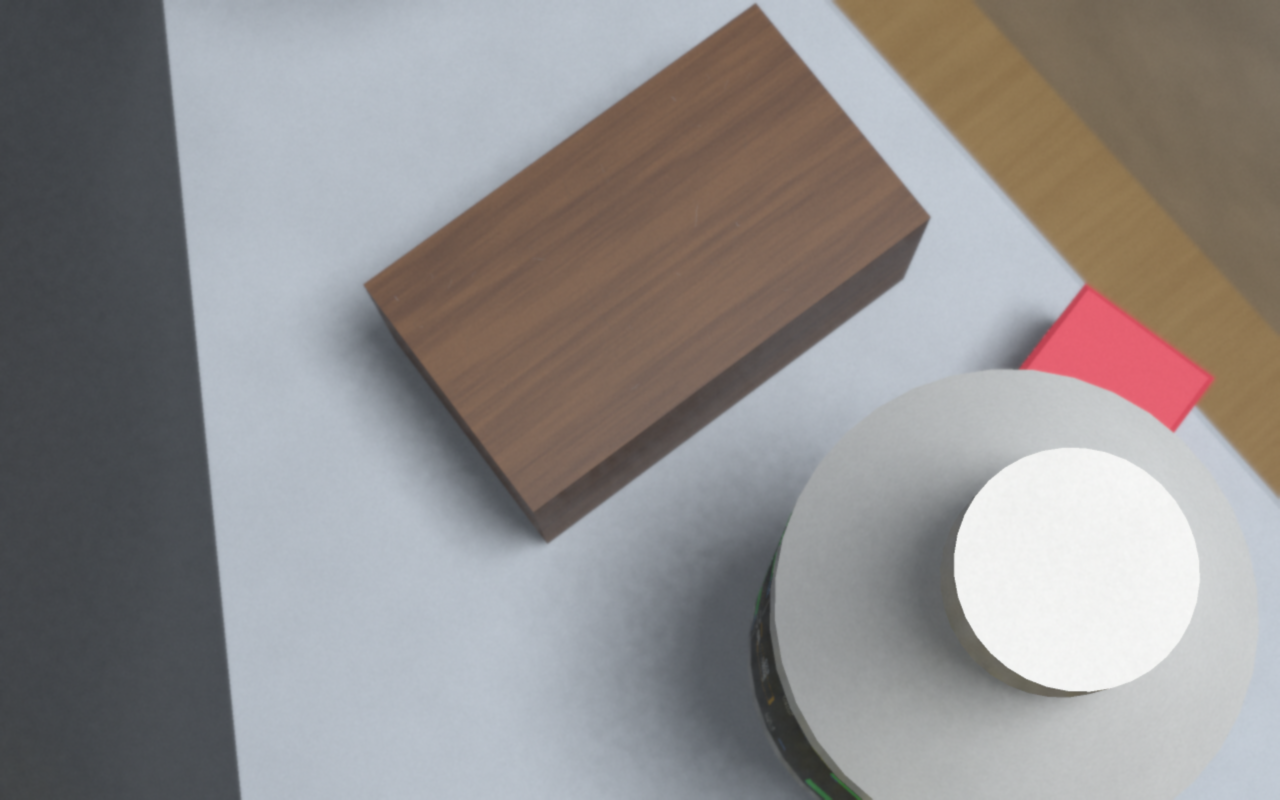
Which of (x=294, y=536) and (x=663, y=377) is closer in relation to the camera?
(x=663, y=377)

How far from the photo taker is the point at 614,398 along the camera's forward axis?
353mm

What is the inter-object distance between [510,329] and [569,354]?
0.038ft

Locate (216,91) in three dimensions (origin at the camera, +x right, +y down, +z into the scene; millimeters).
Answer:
(-87, -63, 411)

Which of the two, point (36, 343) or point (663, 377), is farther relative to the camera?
point (663, 377)

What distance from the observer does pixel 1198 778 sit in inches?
14.97

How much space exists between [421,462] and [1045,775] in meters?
0.162

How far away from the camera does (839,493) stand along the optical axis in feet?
0.938

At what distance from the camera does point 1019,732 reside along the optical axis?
265 millimetres

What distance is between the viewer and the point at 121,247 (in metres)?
0.347

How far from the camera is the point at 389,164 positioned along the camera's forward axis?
1.336 feet

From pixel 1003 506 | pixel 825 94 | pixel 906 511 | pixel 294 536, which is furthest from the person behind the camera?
pixel 294 536

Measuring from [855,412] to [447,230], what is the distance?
0.298 ft

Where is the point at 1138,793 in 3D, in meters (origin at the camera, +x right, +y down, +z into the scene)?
(0.069, 0.054, 0.278)

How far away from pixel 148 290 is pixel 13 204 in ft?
0.260

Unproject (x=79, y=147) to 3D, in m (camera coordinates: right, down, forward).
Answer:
(-0.091, -0.041, 0.327)

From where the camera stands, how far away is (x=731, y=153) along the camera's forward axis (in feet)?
1.188

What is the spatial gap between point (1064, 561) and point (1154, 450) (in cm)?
4.5

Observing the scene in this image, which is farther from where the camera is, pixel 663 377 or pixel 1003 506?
pixel 663 377

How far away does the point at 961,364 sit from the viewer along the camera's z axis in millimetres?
397

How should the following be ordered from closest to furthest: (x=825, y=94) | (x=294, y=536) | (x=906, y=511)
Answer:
(x=906, y=511)
(x=825, y=94)
(x=294, y=536)

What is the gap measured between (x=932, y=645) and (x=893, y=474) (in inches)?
1.06

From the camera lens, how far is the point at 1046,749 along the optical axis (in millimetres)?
267
